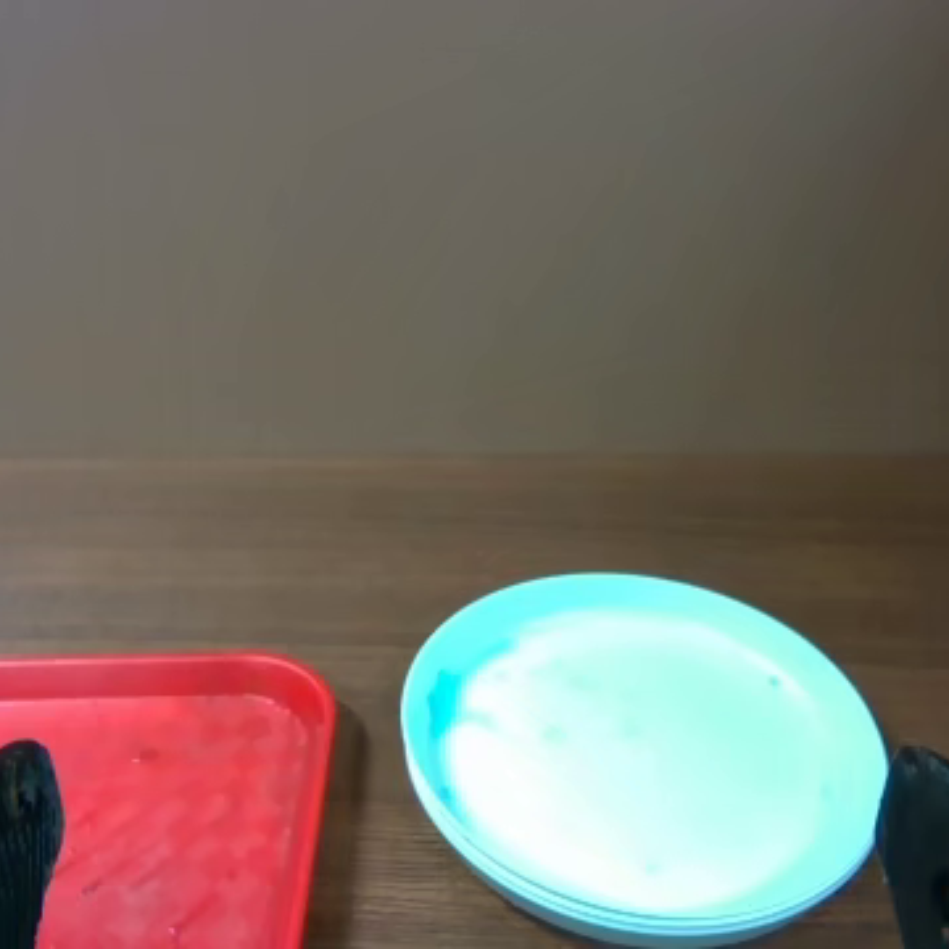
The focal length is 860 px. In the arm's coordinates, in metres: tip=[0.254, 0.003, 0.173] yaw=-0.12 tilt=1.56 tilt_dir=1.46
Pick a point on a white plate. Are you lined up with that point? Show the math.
White plate: at (649, 760)
Going straight down, the gripper lands: below the picture
Error right in the picture ≈ 0.067 m
Error up in the picture ≈ 0.188 m
Picture right, in the arm's axes = (cos(yaw), sin(yaw)) = (cos(-0.12), sin(-0.12)) = (0.993, -0.120)
Picture up, in the arm's axes = (-sin(yaw), cos(yaw)) = (0.120, 0.993)
Move = error right * picture right + error up * picture up = 0.067 * (0.993, -0.120) + 0.188 * (0.120, 0.993) = (0.089, 0.179) m
Goal = tip + move = (0.254, 0.003) + (0.089, 0.179) = (0.343, 0.182) m
Distance to move = sqrt(0.089^2 + 0.179^2) = 0.200 m
Lined up (within 0.02 m)? 0.200 >= 0.02, so no
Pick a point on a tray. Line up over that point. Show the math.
Tray: at (188, 736)
Going straight down, the gripper lands: below the picture
Error right in the picture ≈ -0.124 m
Error up in the picture ≈ 0.208 m
Picture right, in the arm's axes = (cos(yaw), sin(yaw)) = (cos(-0.12), sin(-0.12)) = (0.993, -0.120)
Picture up, in the arm's axes = (-sin(yaw), cos(yaw)) = (0.120, 0.993)
Move = error right * picture right + error up * picture up = -0.124 * (0.993, -0.120) + 0.208 * (0.120, 0.993) = (-0.098, 0.221) m
Goal = tip + move = (0.254, 0.003) + (-0.098, 0.221) = (0.156, 0.224) m
Distance to move = sqrt((-0.098)^2 + 0.221^2) = 0.242 m
Lined up already (within 0.02 m)? 0.242 >= 0.02, so no
